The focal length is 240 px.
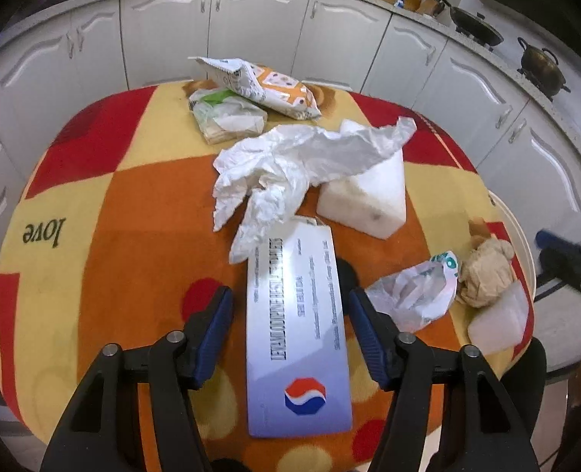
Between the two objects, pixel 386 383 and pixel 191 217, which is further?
pixel 191 217

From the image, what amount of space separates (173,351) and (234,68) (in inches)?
6.55

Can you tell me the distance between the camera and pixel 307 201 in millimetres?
162

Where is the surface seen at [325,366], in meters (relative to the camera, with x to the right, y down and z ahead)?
(0.015, 0.057, 0.091)

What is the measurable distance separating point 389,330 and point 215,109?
19.3cm

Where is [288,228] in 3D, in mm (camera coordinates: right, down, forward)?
(-1, -4, 124)

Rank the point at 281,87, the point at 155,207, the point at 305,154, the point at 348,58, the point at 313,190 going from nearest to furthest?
the point at 305,154 → the point at 155,207 → the point at 313,190 → the point at 281,87 → the point at 348,58

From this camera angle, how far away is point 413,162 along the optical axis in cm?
22.0

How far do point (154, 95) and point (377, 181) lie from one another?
267 mm

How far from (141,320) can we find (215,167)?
4.48 inches

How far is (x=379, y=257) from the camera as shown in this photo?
0.15 metres

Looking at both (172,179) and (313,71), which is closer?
(172,179)

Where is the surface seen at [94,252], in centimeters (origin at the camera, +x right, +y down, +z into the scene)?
(-12.9, 1.1, 11.5)

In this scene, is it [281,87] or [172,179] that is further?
[281,87]

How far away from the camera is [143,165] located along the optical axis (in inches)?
6.16

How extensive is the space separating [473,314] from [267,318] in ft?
0.54

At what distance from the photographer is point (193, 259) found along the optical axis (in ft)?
0.42

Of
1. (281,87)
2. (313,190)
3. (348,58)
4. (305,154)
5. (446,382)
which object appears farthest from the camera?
(348,58)

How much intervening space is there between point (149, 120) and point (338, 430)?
283mm

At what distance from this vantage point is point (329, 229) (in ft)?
0.43

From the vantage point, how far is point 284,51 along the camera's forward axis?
0.94 m

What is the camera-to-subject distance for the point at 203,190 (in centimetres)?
15.3

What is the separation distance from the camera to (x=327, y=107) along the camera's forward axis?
24.2cm
